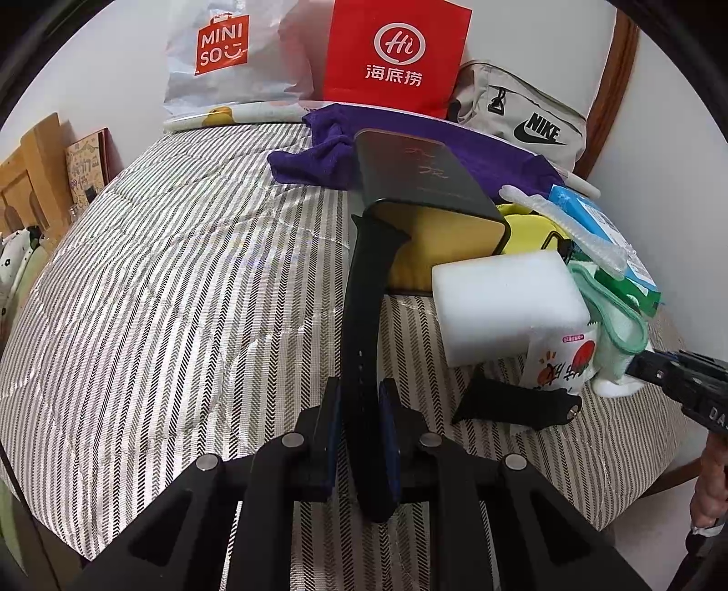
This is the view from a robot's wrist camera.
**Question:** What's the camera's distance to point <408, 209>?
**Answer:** 11.6 centimetres

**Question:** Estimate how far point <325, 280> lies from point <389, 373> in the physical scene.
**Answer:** 6.4 centimetres

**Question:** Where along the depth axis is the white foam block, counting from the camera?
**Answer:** 11.3 centimetres

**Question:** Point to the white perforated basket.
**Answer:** not in view

